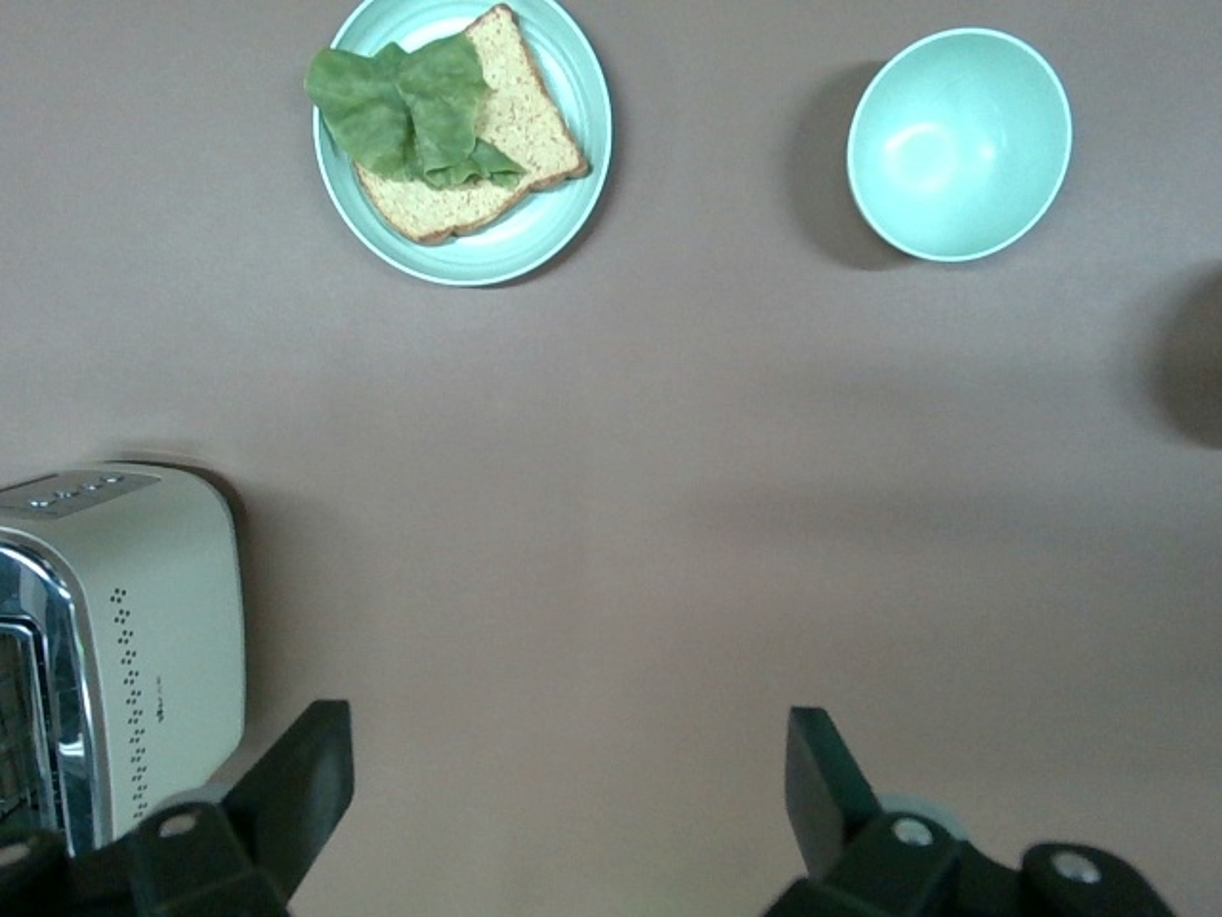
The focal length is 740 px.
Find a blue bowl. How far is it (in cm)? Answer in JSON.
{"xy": [961, 134], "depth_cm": 49.2}
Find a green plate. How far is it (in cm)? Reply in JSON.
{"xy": [524, 239], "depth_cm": 51.4}
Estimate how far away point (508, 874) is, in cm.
63.1
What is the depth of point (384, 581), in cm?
58.0
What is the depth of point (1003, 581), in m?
0.560
